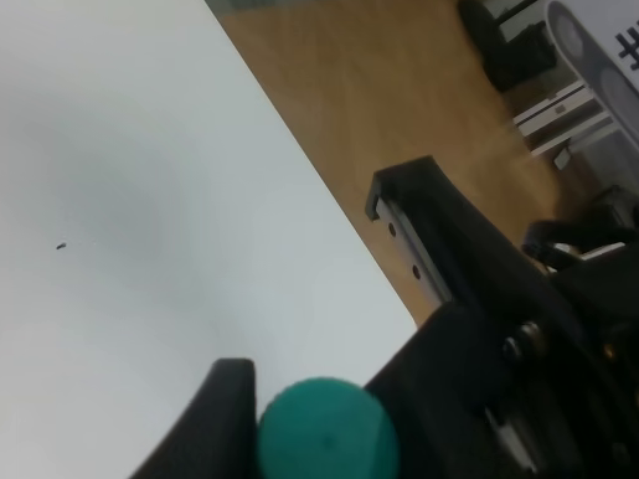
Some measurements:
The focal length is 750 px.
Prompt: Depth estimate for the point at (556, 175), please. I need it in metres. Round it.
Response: I'd estimate 3.30 metres.

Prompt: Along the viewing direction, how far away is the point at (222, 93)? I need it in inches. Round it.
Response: 25 inches.

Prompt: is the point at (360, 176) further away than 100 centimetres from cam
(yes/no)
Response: Yes.

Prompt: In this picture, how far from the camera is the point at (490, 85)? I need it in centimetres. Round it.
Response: About 327 centimetres.

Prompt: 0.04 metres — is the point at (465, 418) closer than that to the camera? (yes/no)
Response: No.

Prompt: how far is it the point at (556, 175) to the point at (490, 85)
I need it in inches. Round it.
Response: About 19 inches, straight-line.

